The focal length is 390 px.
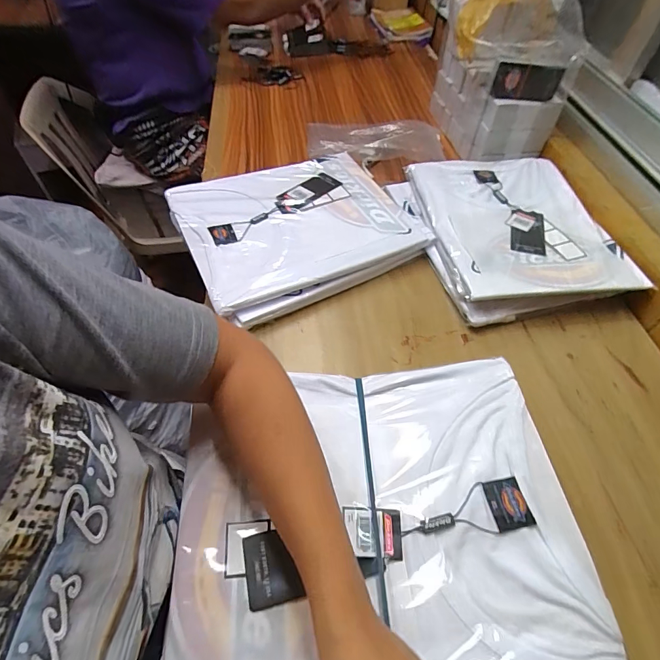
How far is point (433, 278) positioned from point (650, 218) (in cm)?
34.1

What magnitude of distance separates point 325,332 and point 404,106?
2.808ft

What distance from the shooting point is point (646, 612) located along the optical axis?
36.0 cm

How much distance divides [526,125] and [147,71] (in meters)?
0.838

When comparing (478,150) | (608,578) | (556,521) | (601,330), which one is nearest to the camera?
(556,521)

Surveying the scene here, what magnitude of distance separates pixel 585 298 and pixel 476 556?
43.4 centimetres

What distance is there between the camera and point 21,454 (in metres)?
0.171

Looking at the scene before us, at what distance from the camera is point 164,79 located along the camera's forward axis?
0.927 m

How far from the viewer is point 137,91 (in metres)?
0.949

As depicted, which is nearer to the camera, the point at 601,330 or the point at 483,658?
the point at 483,658

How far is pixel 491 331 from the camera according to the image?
538 mm

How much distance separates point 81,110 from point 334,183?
969 mm

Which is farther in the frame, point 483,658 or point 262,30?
point 262,30

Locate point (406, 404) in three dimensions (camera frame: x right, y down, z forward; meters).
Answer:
(0.077, 0.075, 0.391)

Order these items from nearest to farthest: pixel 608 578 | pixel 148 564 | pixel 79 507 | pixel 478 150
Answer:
pixel 79 507
pixel 148 564
pixel 608 578
pixel 478 150

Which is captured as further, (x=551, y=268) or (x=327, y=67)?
(x=327, y=67)

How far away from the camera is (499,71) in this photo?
0.633 m

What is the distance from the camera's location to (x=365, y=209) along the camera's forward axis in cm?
62.1

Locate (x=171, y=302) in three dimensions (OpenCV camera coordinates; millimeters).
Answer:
(-109, -19, 270)

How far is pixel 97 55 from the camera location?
2.900ft

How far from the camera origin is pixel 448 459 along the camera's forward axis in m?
0.356

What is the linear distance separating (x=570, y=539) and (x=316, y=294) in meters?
0.378

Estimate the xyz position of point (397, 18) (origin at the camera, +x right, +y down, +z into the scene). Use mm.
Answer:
(224, -1029, 1289)
